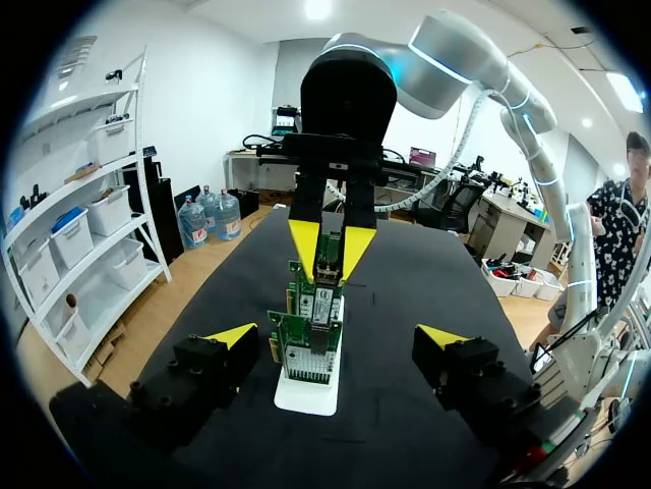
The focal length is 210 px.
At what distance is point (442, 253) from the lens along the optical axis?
0.595 metres

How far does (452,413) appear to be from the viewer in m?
0.206

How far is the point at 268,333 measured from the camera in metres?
0.315

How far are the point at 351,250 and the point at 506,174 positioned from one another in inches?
140.85

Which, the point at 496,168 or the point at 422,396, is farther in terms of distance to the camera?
the point at 496,168

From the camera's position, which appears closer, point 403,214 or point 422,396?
point 422,396

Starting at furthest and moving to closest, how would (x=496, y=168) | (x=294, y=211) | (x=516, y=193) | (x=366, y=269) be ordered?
(x=496, y=168), (x=516, y=193), (x=366, y=269), (x=294, y=211)

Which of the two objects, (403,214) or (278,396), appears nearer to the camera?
(278,396)

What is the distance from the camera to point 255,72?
213.2 cm

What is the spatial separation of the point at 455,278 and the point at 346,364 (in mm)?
369

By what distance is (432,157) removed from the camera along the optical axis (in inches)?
98.49

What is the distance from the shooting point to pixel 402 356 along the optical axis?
0.300 metres

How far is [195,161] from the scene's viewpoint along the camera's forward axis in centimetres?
183.9

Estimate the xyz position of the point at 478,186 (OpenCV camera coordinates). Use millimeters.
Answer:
(1301, -564, 1574)

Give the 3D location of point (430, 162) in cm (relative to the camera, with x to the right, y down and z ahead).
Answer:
(128.4, -116.6, 251.9)

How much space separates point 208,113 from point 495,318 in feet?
9.210

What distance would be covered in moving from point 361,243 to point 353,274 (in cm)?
31.2

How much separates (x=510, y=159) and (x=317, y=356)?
367.4 cm

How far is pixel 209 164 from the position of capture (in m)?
2.066

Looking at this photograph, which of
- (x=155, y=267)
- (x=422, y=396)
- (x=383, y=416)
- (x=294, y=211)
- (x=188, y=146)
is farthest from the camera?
(x=188, y=146)

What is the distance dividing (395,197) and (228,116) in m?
2.542

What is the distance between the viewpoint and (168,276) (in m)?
1.286

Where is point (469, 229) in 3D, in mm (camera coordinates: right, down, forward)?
(1474, -213, 2023)
